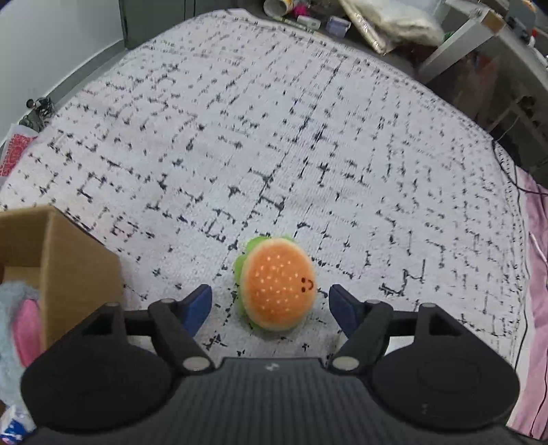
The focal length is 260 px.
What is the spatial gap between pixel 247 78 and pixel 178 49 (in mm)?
130

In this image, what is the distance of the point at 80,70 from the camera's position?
816 mm

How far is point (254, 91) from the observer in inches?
10.32

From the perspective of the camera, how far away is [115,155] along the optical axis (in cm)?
20.3

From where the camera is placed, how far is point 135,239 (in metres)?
0.18

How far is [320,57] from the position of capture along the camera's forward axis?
323 mm

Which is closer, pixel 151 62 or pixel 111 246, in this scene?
pixel 111 246

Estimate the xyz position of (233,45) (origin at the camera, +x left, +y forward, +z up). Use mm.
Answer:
(56, 305, 271)

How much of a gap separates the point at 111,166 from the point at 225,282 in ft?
0.50

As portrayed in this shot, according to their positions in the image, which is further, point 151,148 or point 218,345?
point 151,148

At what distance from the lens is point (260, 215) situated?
201 millimetres

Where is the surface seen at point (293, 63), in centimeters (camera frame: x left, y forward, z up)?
(-3.1, 30.4, 23.2)

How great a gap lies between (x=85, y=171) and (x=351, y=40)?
1.943ft

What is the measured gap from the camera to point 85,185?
7.45 inches

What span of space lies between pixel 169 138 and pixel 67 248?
0.15 m

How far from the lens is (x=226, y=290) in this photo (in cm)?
17.5

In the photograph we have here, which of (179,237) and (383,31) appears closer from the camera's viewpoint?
(179,237)

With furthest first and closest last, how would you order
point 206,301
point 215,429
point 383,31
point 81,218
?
1. point 383,31
2. point 81,218
3. point 206,301
4. point 215,429

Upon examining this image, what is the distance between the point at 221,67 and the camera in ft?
0.90

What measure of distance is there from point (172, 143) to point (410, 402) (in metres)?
0.24

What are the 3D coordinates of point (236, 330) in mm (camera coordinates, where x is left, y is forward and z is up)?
(24, 164, -71)

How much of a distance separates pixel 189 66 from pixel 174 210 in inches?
8.24

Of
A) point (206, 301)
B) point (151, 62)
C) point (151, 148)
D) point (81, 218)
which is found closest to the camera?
point (206, 301)
